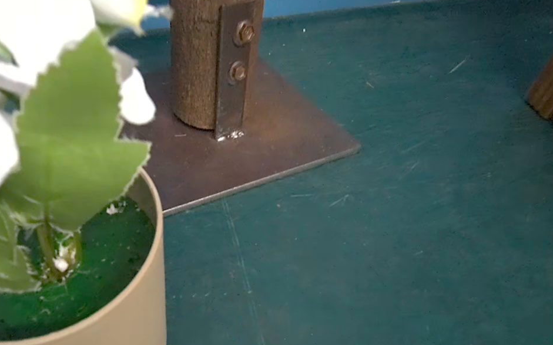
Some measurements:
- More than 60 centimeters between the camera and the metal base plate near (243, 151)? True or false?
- false
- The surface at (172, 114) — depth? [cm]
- Maybe 26.6 centimeters.
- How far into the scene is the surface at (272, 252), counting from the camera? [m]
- It's 0.208 meters away.
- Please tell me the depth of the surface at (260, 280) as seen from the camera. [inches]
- Approximately 7.6 inches.
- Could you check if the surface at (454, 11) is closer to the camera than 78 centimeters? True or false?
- true
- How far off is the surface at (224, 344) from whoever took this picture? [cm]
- Somewhere near 16.8 centimeters.
